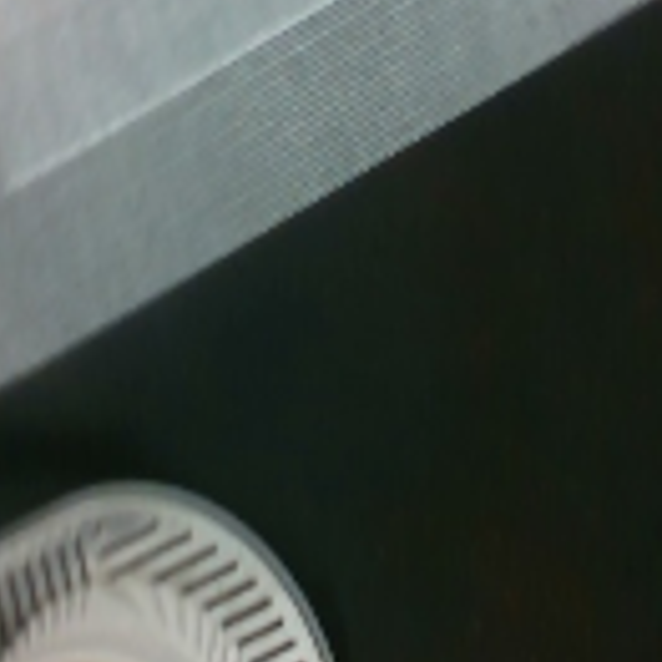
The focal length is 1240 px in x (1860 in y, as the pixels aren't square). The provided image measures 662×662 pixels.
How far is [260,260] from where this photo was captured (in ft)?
1.432

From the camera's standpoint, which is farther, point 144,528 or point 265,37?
point 265,37

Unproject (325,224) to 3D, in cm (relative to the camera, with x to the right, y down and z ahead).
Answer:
(-0.2, -2.5, 43.8)

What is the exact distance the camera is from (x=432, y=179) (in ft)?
1.444

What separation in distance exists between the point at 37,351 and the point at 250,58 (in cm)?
10.0

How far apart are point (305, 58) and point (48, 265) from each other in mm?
102

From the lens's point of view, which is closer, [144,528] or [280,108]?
[144,528]

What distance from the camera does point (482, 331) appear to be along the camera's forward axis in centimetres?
44.0

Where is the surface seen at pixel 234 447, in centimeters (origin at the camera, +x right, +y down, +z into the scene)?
(-3.4, 2.7, 43.5)

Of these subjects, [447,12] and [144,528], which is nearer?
[144,528]

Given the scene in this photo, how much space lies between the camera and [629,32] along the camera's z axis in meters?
0.444

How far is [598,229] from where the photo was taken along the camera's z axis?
442mm

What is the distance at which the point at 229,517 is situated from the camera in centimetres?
41.2

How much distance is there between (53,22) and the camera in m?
0.435

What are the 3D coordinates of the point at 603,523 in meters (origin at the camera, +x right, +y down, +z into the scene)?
(0.097, 0.046, 0.441)

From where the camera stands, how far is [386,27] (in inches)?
17.35

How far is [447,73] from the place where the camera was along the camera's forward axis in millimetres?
441

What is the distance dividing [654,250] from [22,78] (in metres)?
0.227

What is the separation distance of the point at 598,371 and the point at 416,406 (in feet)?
0.216

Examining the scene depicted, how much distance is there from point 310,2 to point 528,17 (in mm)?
78

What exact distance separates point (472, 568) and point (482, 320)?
59 millimetres
